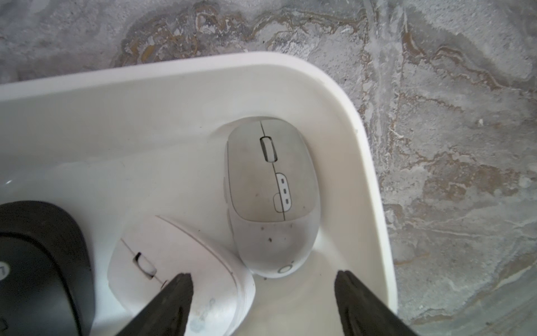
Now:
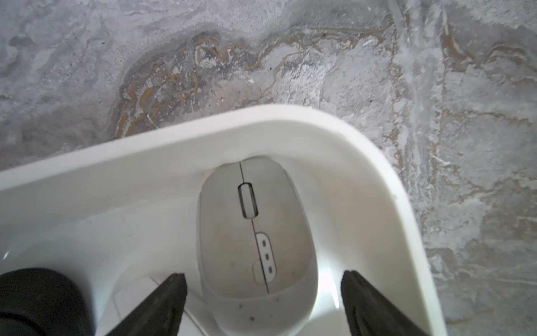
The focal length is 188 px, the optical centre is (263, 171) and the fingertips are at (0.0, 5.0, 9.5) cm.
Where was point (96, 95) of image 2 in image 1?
[98, 46]
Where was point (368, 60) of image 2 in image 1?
[345, 45]
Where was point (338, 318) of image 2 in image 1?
[324, 259]
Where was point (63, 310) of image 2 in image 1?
[65, 239]
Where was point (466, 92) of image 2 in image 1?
[418, 81]
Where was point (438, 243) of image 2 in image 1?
[391, 200]
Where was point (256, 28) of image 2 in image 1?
[252, 5]
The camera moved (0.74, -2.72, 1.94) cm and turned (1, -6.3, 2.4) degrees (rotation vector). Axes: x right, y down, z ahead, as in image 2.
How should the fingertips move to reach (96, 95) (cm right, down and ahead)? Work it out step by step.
Same point in image 1: (98, 46)
Lens distortion: small
Without the rotation = (98, 46) rotated by (-1, 6.3, -2.4) degrees = (129, 67)
Disparity in x = 129 - 96 = 33 px
Pixels from centre = 129 - 263 = -134 px
Depth = (focal length · move right - pixels from centre · move ahead) / disparity = (188 · 0.74 - (-134) · 1.94) / 33 = (139.12 - (-259.96)) / 33 = 399.08 / 33 = 12.1 cm
Right of the camera ≈ -10.8 cm
Down from the camera ≈ -4.6 cm
Offset = (right, down, depth) - fingertips = (-10.8, -4.6, 12.1) - (0.0, 5.0, 9.5) = (-10.8, -9.6, 2.6) cm
Between the fingers? no
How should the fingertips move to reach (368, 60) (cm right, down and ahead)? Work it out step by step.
Same point in image 1: (345, 45)
Lens distortion: small, but non-square pixels can throw off triangulation
Depth by eye ≈ 13.6 cm
Right of the camera ≈ 7.6 cm
Down from the camera ≈ -7.5 cm
Offset = (right, down, depth) - fingertips = (7.6, -7.5, 13.6) - (0.0, 5.0, 9.5) = (7.6, -12.5, 4.1) cm
Between the fingers? no
